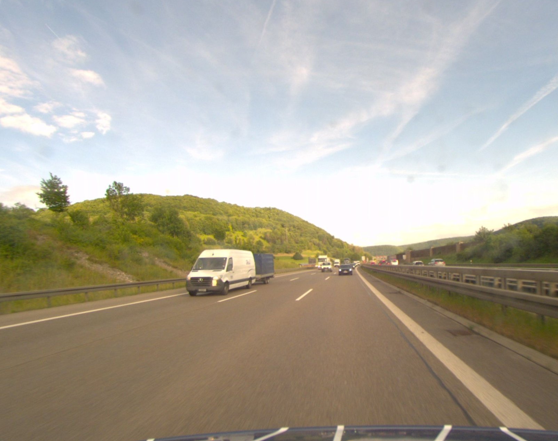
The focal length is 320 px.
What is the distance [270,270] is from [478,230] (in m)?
61.6

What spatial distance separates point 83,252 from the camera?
31283 millimetres

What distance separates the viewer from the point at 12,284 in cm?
1973

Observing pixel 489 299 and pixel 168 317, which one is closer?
pixel 489 299

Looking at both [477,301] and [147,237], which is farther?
[147,237]

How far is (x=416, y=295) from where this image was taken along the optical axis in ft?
40.2

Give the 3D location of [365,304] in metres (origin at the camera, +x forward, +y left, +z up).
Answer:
(11.55, -3.43, -3.22)

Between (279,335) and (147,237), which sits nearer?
(279,335)

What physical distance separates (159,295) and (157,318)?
31.4ft

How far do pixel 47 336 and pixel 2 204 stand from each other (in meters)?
24.7

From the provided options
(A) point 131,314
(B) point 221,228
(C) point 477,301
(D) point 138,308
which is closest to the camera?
(C) point 477,301

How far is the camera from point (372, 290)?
55.3 feet

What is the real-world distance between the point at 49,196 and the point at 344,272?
1237 inches

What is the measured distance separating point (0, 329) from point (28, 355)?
4682 millimetres

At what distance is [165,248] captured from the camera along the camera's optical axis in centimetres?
4536

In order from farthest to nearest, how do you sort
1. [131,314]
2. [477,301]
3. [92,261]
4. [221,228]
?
[221,228], [92,261], [131,314], [477,301]

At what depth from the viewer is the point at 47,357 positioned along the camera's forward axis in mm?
6867

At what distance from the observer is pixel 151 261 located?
3541cm

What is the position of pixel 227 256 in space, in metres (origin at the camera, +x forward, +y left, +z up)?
(18.75, 2.67, -2.12)

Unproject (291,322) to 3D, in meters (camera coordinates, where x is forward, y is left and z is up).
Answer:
(9.01, -0.42, -2.95)

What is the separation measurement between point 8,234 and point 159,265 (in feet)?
43.2

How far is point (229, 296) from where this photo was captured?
58.4ft

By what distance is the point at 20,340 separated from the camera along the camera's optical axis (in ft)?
28.8
